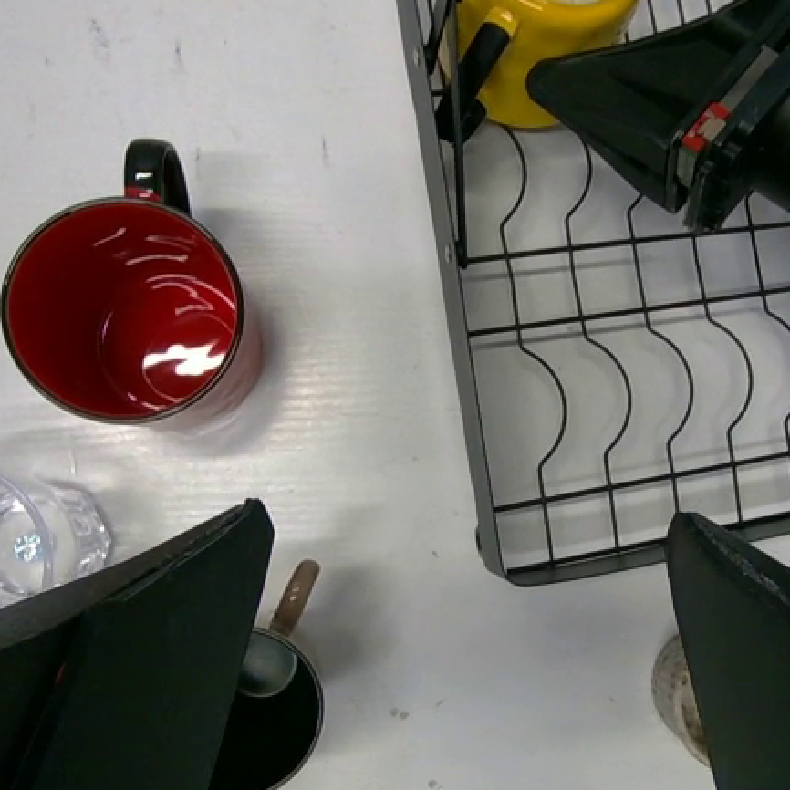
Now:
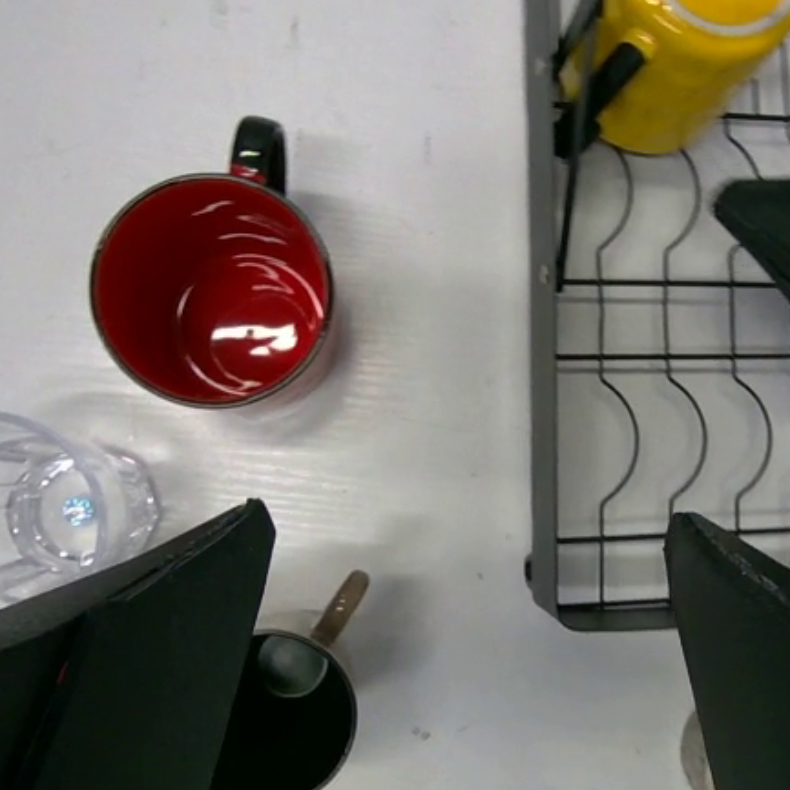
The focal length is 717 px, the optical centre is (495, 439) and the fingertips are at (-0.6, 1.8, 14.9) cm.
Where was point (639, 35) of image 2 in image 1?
[500, 14]
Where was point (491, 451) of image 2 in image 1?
[428, 434]
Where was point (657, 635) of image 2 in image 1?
[608, 580]
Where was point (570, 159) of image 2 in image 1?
[454, 143]
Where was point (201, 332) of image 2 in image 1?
[127, 357]
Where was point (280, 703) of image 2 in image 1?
[251, 702]
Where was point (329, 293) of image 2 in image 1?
[239, 299]
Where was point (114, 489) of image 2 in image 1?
[61, 520]
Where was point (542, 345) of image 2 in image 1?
[456, 325]
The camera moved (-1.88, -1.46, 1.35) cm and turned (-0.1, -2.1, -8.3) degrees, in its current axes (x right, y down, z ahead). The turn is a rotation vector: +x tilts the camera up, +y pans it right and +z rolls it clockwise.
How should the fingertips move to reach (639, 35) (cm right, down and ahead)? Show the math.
In image 1: (500, 14)
Lens distortion: small
With the camera's turn undone = (500, 14) rotated by (0.1, 2.1, 8.3) degrees = (588, 18)
Parallax in x = 588 - 639 = -51 px
Pixels from centre = 588 - 495 = 93 px
Depth = (focal length × move right - pixels from centre × move ahead) / parallax = (717 × (-1.88) - 93 × 1.35) / (-51) = (-1347.96 - 125.55) / (-51) = -1473.51 / (-51) = 28.9 cm
Right of the camera ≈ 5.9 cm
Down from the camera ≈ -16.4 cm
Offset = (right, down, depth) - fingertips = (5.9, -16.4, 28.9) - (-0.6, 1.8, 14.9) = (6.5, -18.2, 14.0) cm
Between the fingers? no
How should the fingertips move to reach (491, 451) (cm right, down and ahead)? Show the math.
In image 1: (428, 434)
Lens distortion: small
With the camera's turn undone = (428, 434) rotated by (0.1, 2.1, 8.3) degrees = (456, 425)
Parallax in x = 456 - 491 = -35 px
Pixels from centre = 456 - 495 = -39 px
Depth = (focal length × move right - pixels from centre × move ahead) / parallax = (717 × (-1.88) - (-39) × 1.35) / (-35) = (-1347.96 - (-52.65)) / (-35) = -1295.31 / (-35) = 37.0 cm
Right of the camera = (x - centre x) × depth / focal length = (491 - 495) × 37.0 / 717 = -0.2 cm
Down from the camera = (y - centre y) × depth / focal length = (451 - 439) × 37.0 / 717 = 0.6 cm
Offset = (right, down, depth) - fingertips = (-0.2, 0.6, 37.0) - (-0.6, 1.8, 14.9) = (0.4, -1.2, 22.1) cm
Between the fingers? no
